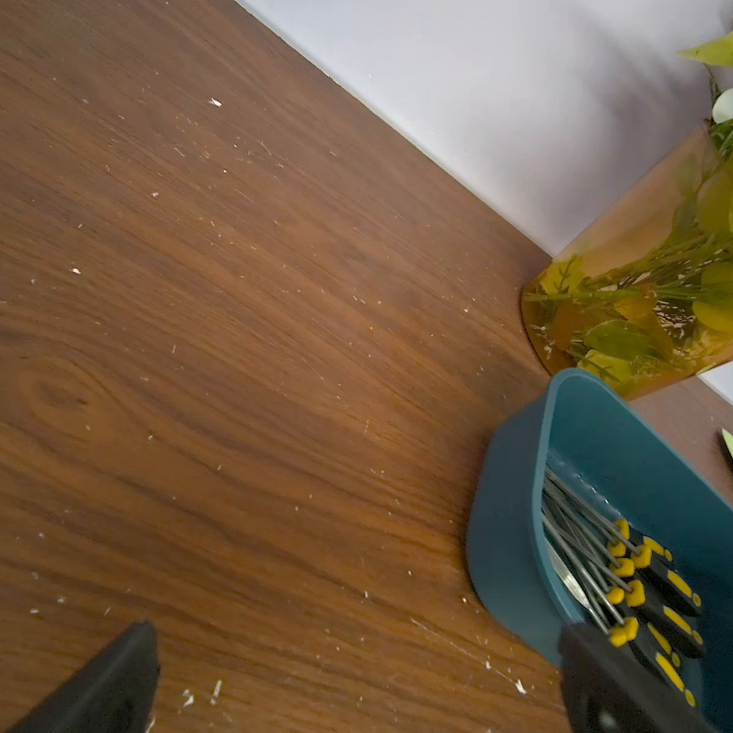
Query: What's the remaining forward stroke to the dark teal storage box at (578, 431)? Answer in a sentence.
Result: For the fingertips to be even with the dark teal storage box at (578, 431), the arm must advance 19.5 centimeters.
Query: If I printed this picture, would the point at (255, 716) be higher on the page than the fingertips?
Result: No.
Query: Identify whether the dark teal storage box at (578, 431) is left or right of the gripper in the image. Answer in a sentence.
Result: To bring the tool in line with the dark teal storage box at (578, 431), nudge it right.
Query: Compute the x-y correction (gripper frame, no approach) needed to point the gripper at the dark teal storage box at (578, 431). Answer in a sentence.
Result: Aligning the claw with the dark teal storage box at (578, 431) in the gripper frame takes 16.4 centimeters right and 6.8 centimeters down.
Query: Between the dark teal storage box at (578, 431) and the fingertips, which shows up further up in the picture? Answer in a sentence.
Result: In the picture, the dark teal storage box at (578, 431) appears further up.
